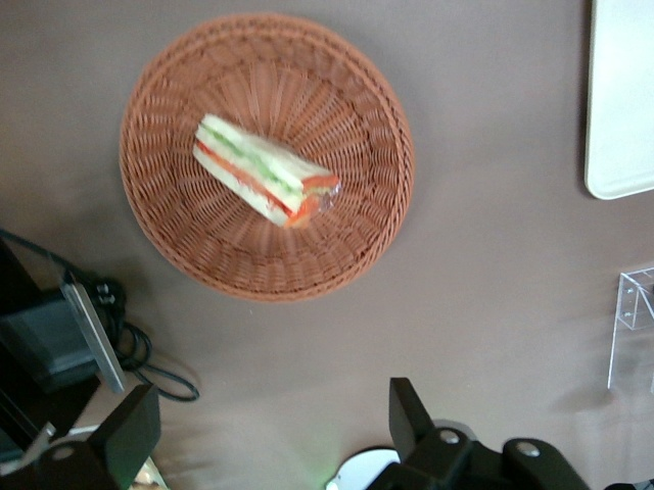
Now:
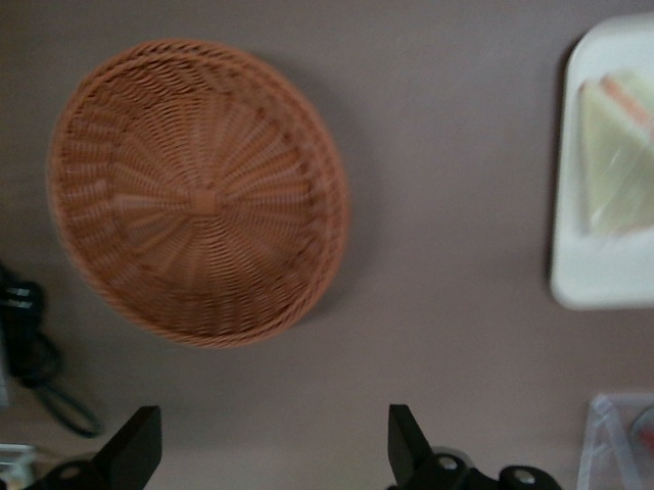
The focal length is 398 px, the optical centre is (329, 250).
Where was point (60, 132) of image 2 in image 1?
[129, 128]
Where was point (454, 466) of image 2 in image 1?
on the gripper
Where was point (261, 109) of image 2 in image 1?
[310, 70]
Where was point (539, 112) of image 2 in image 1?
[568, 29]
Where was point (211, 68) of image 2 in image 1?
[265, 39]
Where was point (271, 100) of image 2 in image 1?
[326, 61]
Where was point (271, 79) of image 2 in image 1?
[328, 40]
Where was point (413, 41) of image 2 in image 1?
out of view
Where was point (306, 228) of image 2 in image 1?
[367, 176]
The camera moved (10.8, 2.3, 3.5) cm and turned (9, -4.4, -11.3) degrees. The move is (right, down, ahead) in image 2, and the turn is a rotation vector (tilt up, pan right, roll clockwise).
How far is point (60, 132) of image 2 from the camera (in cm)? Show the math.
Same point in image 1: (129, 128)
Lens distortion: small
Corrected for the turn = (129, 128) rotated by (-9, 4.4, 11.3) degrees = (192, 165)
Disparity in x = 192 - 60 = 132 px
Pixels from centre = 192 - 329 = -137 px
Depth = (focal length × move right - pixels from centre × move ahead) / disparity = (398 × 10.8 - (-137) × 3.5) / 132 = (4298.4 - (-479.5)) / 132 = 4777.9 / 132 = 36.2 cm
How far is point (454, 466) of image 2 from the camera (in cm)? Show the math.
Same point in image 1: it moves with the camera, so can't triangulate
Depth by eye ≈ 9.9 cm
